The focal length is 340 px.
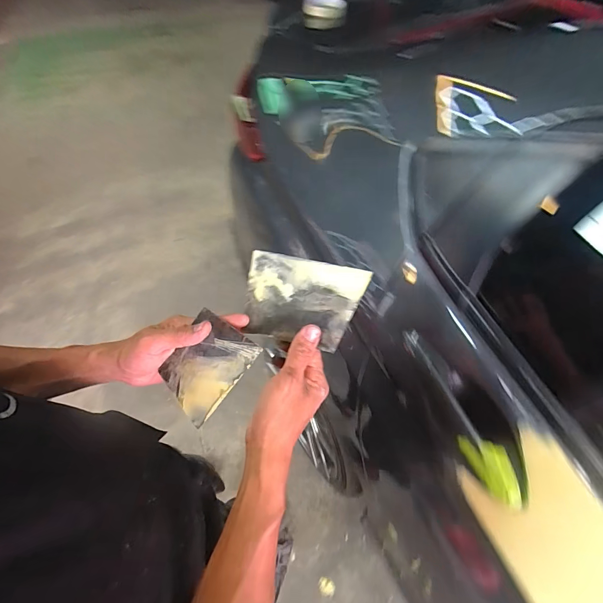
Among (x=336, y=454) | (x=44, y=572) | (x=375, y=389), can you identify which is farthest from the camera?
(x=336, y=454)

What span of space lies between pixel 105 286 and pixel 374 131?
4.639ft

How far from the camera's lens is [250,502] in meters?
0.320

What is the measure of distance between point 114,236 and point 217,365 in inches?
69.84

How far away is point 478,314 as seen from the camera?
18.12 inches

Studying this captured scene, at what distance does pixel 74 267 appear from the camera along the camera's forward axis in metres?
1.708

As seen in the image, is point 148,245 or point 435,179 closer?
point 435,179

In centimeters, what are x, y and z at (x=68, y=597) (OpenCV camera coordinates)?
(-13.3, 16.9, 19.3)

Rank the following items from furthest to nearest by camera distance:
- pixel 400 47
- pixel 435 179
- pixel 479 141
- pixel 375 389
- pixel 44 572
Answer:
1. pixel 375 389
2. pixel 400 47
3. pixel 435 179
4. pixel 479 141
5. pixel 44 572

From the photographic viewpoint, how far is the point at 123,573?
0.783 ft

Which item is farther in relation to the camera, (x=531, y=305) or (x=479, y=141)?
(x=531, y=305)

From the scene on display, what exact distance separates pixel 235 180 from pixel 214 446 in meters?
1.204

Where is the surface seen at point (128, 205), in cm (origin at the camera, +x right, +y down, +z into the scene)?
(-100.9, -56.1, 196.9)

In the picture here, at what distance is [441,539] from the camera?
96.1 cm

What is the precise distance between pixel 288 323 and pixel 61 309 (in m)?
1.643

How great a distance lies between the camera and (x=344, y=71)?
0.767 metres

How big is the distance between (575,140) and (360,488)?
0.933m

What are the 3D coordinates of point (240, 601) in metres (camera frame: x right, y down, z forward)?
(-0.051, 0.253, 0.285)

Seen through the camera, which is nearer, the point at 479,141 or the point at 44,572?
the point at 44,572

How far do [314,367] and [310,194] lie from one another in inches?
45.20

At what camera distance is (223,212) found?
1747 mm

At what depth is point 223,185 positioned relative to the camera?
1746mm

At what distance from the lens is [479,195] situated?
0.445m
